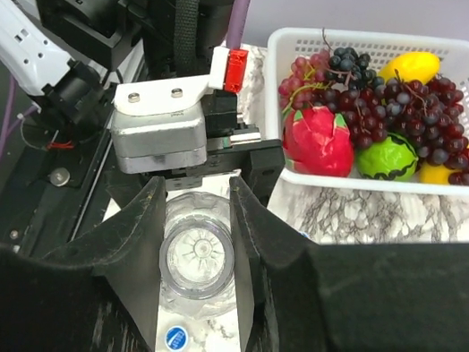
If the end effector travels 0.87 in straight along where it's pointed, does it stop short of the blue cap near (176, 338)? No.
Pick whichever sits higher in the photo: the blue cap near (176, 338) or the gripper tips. The gripper tips.
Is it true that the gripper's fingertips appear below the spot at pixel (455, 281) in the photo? No.
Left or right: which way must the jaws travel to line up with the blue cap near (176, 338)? left
